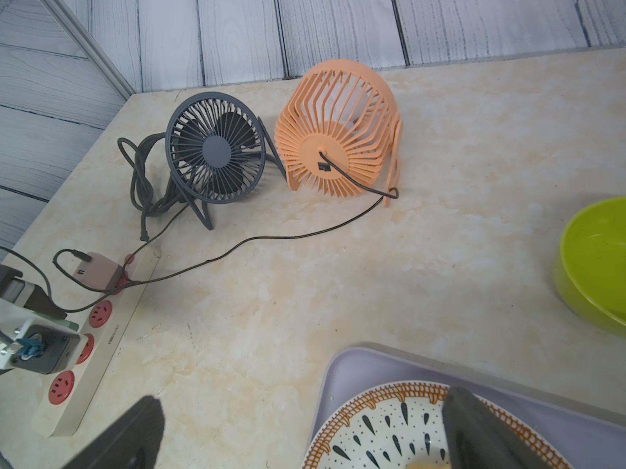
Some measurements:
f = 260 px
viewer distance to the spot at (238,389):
27 cm
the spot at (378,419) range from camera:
22 cm
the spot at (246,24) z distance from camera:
50 cm
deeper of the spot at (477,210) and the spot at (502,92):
The spot at (502,92)
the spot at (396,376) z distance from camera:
25 cm
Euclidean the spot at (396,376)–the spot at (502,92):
37 cm
